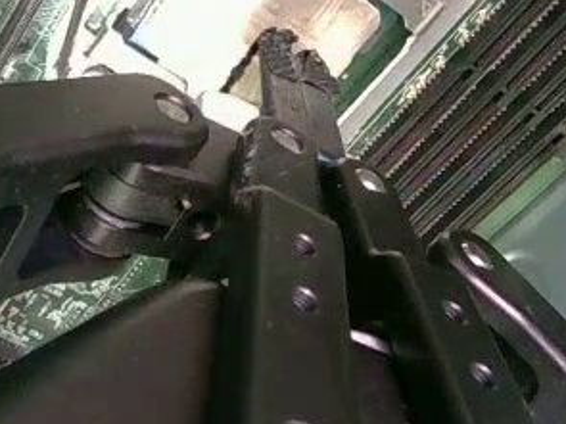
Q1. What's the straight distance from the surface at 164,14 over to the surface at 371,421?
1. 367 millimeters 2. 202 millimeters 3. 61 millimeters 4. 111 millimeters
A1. 4. 111 millimeters

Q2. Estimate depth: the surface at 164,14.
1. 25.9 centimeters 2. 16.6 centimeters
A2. 2. 16.6 centimeters

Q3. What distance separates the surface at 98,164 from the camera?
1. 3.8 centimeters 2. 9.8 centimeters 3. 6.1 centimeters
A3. 2. 9.8 centimeters

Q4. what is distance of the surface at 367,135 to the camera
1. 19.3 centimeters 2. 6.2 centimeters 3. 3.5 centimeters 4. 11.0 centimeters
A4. 1. 19.3 centimeters

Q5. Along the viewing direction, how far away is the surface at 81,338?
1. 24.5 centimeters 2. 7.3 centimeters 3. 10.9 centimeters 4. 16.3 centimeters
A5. 2. 7.3 centimeters

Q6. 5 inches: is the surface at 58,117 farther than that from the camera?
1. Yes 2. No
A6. 2. No

